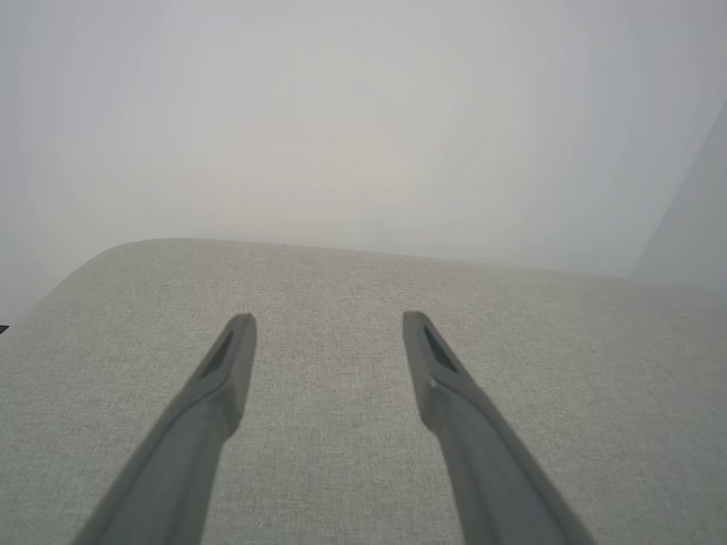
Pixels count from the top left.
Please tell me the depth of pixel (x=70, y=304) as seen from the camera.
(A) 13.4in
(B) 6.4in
(A) 13.4in

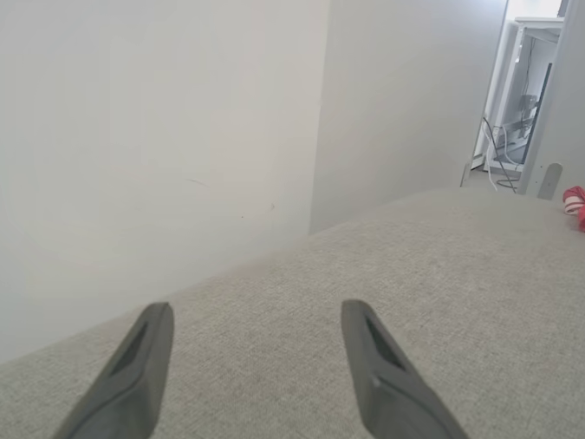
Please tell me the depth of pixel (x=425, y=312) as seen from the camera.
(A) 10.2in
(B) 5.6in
(A) 10.2in

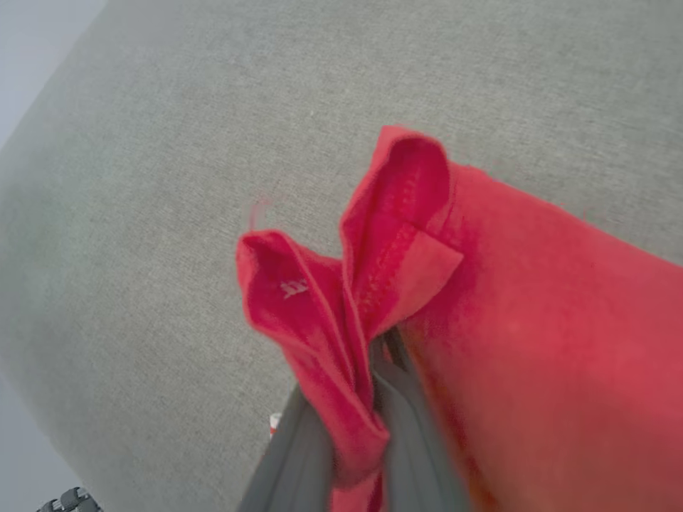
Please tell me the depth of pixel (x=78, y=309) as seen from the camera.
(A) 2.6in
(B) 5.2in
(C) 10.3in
(C) 10.3in

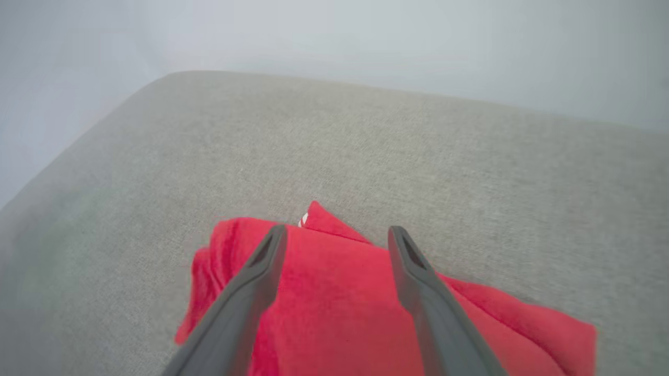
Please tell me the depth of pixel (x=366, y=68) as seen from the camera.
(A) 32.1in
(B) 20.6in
(B) 20.6in

